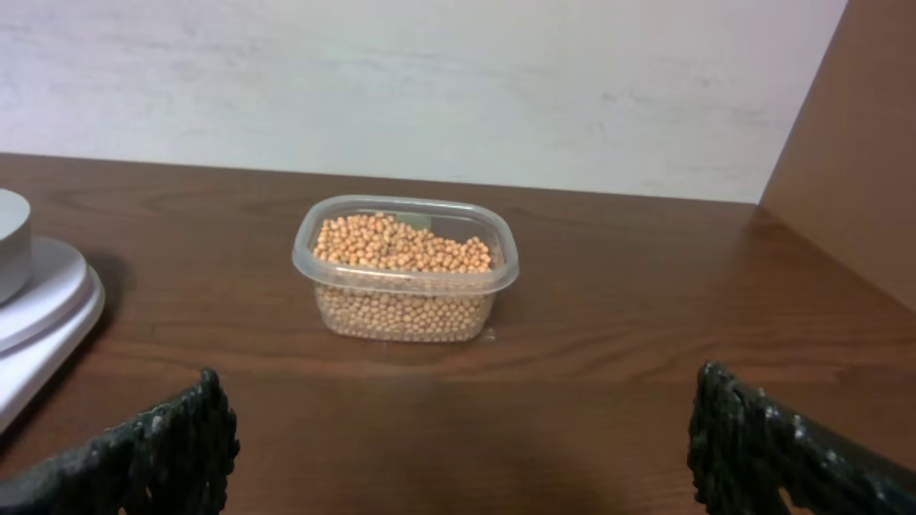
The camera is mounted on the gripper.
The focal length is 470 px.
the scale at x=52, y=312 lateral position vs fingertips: 25.3 centimetres to the left
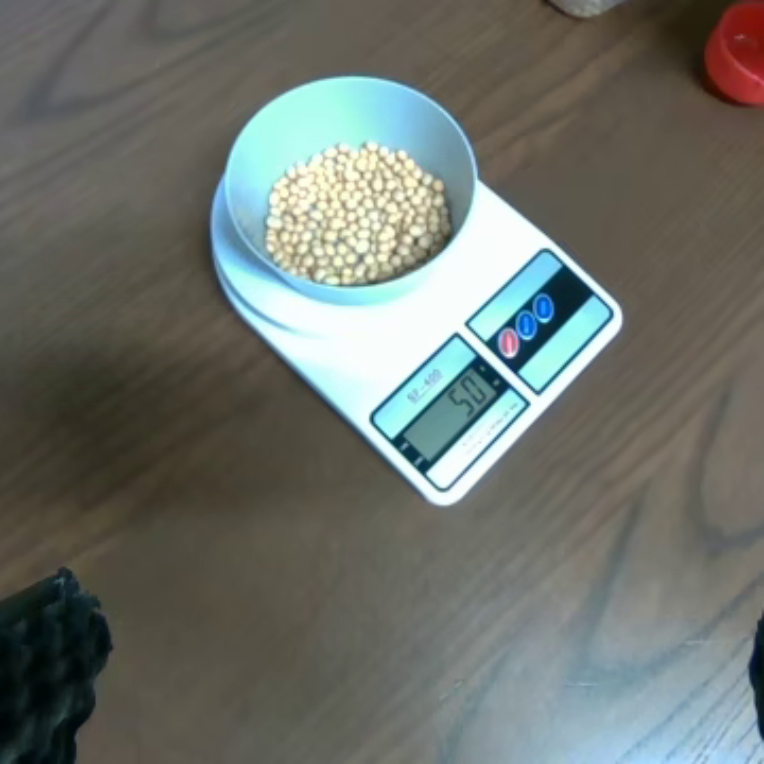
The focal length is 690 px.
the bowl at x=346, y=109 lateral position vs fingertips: 4.5 centimetres to the left
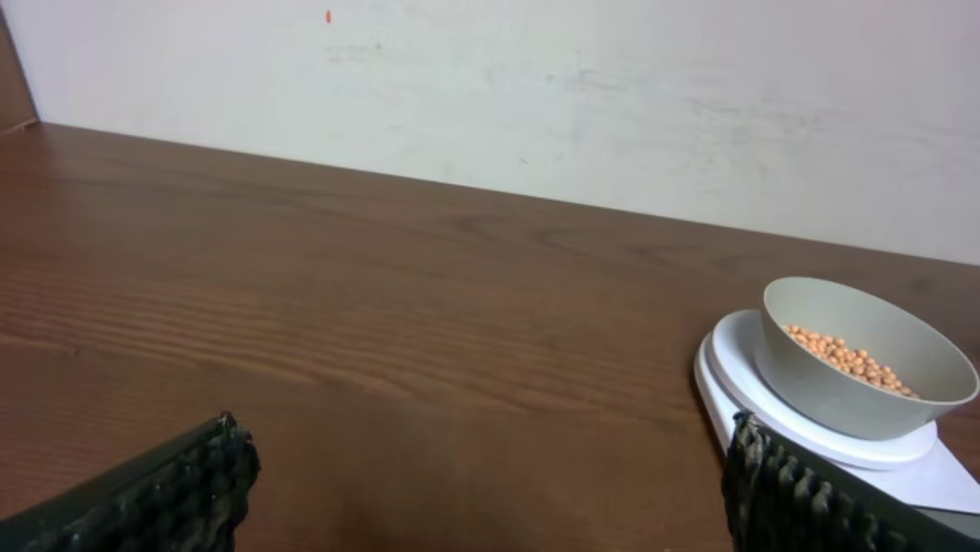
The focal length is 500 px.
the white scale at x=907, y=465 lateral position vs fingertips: 25.1 centimetres to the right
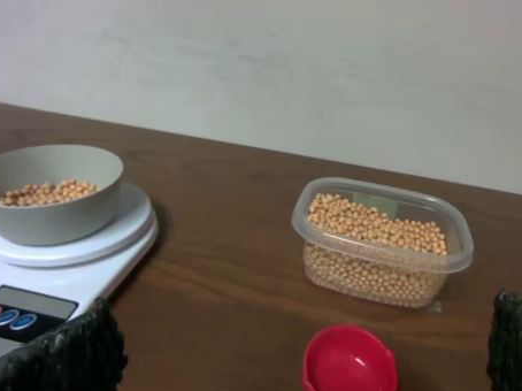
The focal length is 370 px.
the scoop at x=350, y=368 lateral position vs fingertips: 3.6 centimetres to the right
